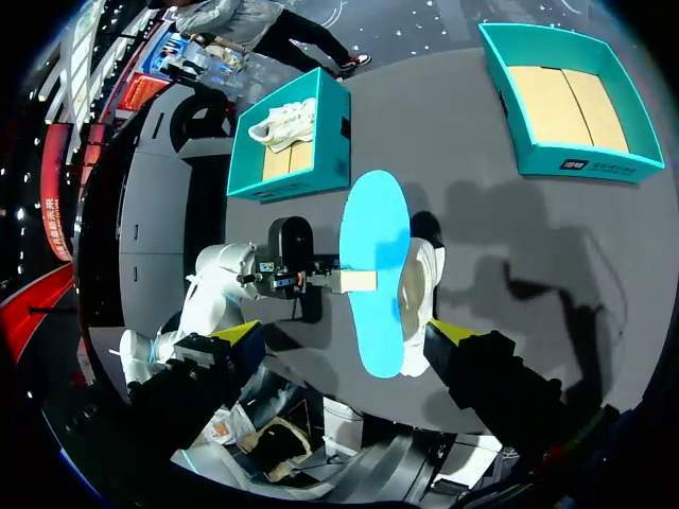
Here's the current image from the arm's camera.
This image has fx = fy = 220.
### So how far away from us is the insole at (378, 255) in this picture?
25.5 cm.

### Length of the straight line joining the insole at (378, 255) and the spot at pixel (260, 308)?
roughly 63.2 cm

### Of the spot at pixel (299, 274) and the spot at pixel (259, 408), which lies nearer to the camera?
The spot at pixel (299, 274) is closest.

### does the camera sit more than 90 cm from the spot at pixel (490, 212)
no

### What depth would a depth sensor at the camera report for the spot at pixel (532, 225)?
It's 31.9 cm away.

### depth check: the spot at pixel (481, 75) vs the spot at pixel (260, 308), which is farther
My answer is the spot at pixel (260, 308).

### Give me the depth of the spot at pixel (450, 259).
Its depth is about 41.5 cm.

